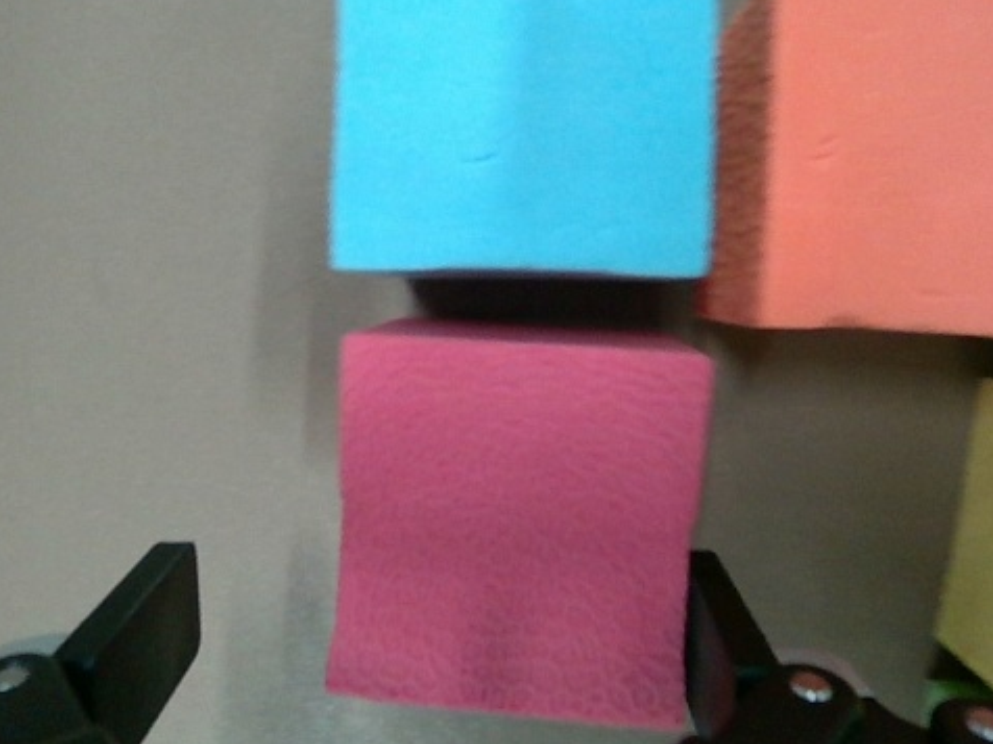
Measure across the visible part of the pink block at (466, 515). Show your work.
Actual size ~ 5.4 cm
Edge pixels: (344, 506), (690, 534)
Size in the image = sqrt((690 - 344)**2 + (534 - 506)**2) = 347 px
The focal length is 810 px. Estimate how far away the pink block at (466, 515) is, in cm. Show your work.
Distance from the camera = focal length * actual size / size in the image = 810 * 5.4 / 347 = 12.6 cm
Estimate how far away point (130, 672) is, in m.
0.123
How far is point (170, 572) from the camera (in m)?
0.138
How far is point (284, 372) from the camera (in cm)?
19.4
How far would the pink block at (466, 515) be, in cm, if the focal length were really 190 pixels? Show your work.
Distance from the camera = focal length * actual size / size in the image = 190 * 5.4 / 347 = 3.0 cm
